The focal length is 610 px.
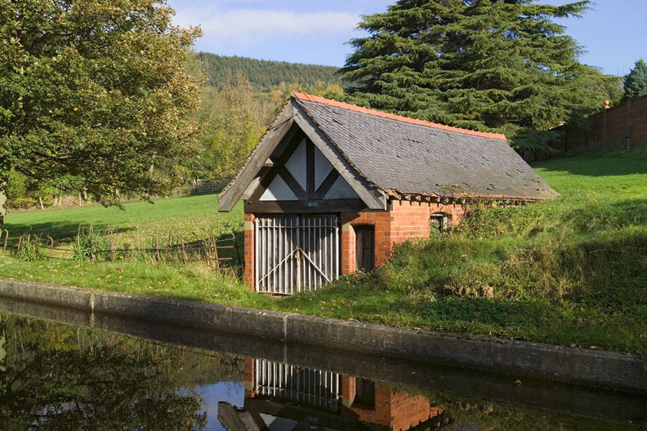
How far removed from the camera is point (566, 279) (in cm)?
930

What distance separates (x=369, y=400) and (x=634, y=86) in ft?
119

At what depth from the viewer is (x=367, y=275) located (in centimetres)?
1208

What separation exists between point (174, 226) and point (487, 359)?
20721 millimetres

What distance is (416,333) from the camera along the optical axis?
8.52 m

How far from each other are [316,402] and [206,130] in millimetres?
18280

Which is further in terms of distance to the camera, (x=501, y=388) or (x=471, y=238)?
(x=471, y=238)

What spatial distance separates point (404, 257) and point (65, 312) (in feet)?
24.0

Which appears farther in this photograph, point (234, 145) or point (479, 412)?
point (234, 145)

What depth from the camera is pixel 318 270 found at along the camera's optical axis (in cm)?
1310

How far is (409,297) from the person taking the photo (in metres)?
10.0

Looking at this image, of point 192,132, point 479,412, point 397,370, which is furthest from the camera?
point 192,132

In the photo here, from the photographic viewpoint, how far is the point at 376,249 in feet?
40.3

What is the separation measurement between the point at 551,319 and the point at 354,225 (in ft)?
16.9

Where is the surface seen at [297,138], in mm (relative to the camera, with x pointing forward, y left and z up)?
(13500, 567, 1702)

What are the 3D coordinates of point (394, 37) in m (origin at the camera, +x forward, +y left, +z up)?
(35.03, -4.06, 10.17)

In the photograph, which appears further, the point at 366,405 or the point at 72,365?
the point at 72,365

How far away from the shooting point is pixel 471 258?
11078 millimetres

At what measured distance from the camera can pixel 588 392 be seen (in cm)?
712

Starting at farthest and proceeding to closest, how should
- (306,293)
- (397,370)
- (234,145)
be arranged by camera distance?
(234,145), (306,293), (397,370)

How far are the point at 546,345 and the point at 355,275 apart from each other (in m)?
5.14

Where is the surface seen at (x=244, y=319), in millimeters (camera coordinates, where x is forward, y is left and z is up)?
(10328, 1328, -1743)

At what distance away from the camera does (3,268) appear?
56.6ft
